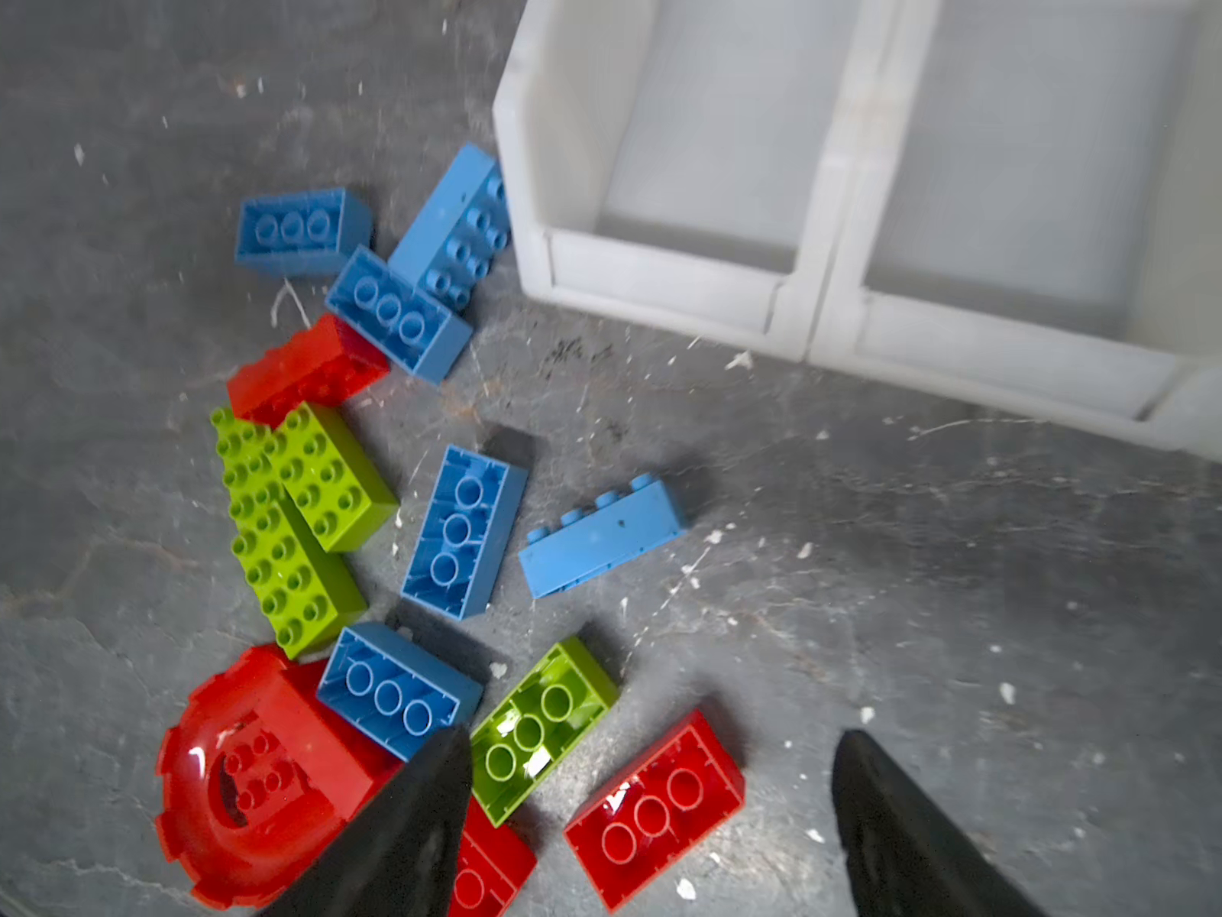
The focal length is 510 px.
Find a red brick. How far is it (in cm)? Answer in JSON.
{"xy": [656, 811], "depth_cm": 19.3}
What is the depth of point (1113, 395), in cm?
16.2
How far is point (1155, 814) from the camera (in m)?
0.176
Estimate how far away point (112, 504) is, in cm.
29.1
